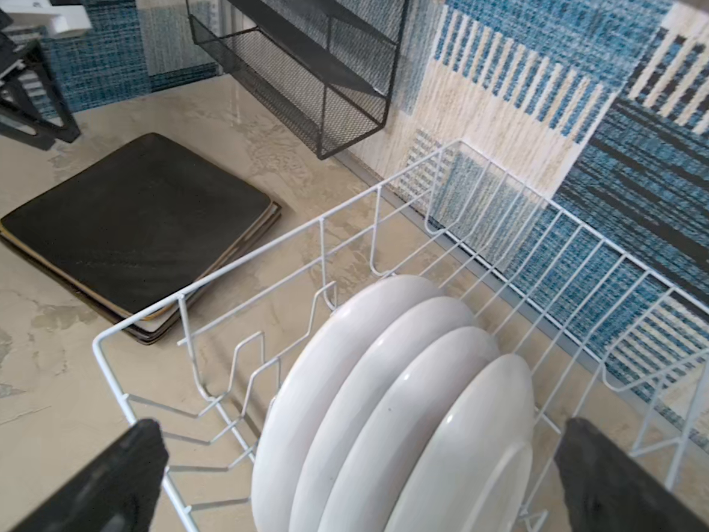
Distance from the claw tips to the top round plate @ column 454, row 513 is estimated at 159 mm.
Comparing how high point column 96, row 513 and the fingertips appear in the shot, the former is lower.
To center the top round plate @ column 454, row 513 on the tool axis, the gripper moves 50 mm to the right and 137 mm down.
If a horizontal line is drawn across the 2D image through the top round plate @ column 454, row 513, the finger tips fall above it.
